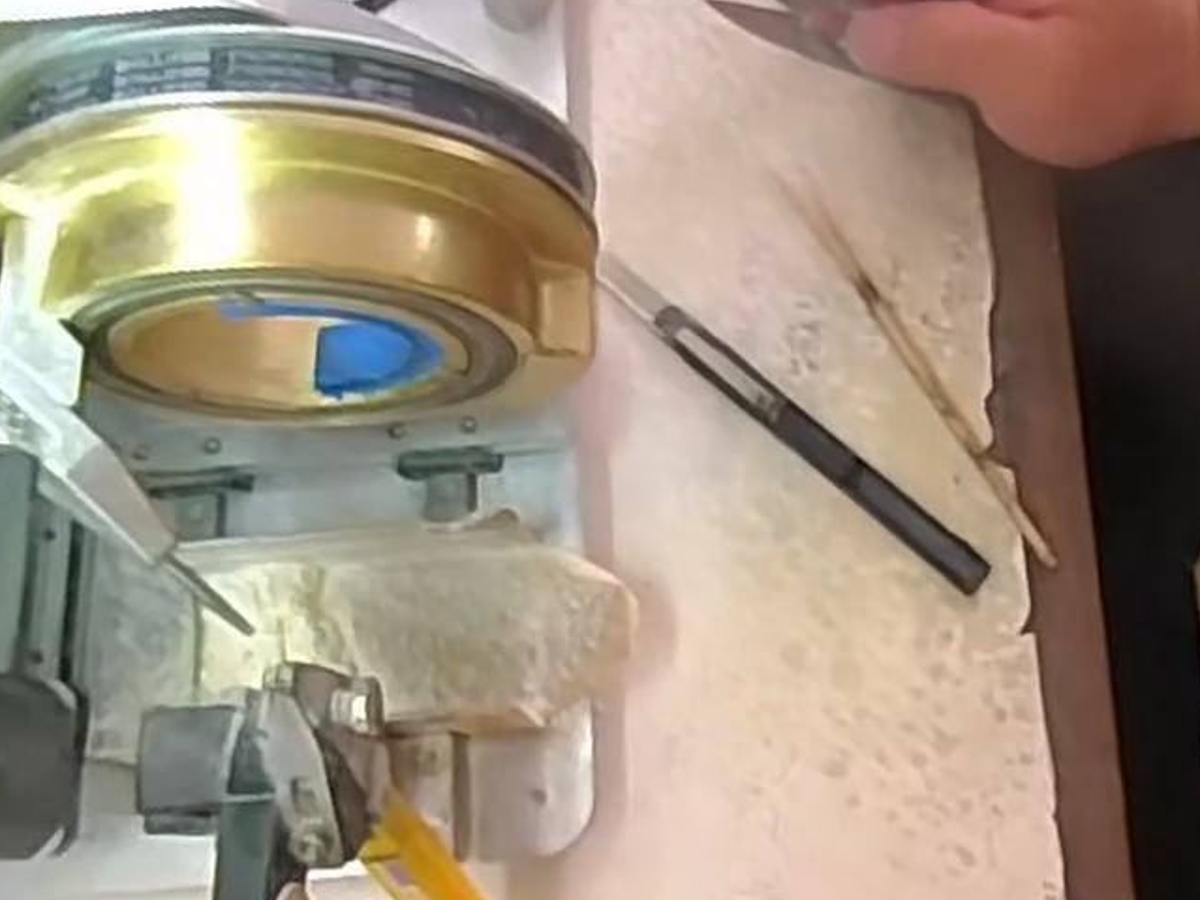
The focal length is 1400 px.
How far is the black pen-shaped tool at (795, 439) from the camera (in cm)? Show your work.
Edges: (598, 266), (984, 586)
True size across the view ≈ 15.4 cm
Size in the image = sqrt((984 - 598)^2 + (586 - 266)^2) = 501 px
Depth = focal length * true size / size in the image = 1400 * 15.4 / 501 = 43.0 cm
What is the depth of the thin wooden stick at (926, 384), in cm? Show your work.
Edges: (785, 168), (1055, 567)
True size across the view ≈ 15.0 cm
Size in the image = sqrt((1055 - 785)^2 + (567 - 168)^2) = 482 px
Depth = focal length * true size / size in the image = 1400 * 15.0 / 482 = 43.6 cm
